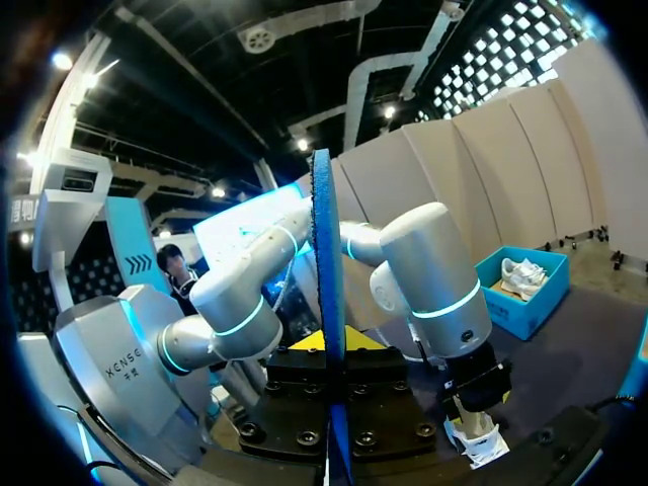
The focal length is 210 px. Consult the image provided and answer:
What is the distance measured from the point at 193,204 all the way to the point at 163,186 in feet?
3.280

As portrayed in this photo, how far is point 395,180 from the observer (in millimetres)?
1837

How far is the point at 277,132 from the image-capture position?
14.483ft

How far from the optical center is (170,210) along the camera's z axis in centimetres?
421.1

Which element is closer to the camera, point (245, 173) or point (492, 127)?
point (492, 127)

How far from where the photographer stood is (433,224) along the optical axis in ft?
0.670

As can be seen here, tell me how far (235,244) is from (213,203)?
3.946 metres

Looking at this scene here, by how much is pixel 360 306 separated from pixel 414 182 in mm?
1333

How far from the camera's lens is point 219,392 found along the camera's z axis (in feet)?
4.600

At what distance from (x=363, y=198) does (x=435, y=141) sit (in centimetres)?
96.2

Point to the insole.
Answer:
(326,294)

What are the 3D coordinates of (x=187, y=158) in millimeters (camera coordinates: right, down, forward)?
(-3372, -2027, 3568)

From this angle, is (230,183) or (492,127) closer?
(492,127)

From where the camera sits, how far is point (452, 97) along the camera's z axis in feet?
11.169

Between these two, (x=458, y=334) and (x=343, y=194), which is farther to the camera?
(x=343, y=194)

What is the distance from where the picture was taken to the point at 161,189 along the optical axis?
3783 millimetres

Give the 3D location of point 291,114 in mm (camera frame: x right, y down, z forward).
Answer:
(-1077, -3037, 4053)

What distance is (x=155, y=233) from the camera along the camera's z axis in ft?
13.148
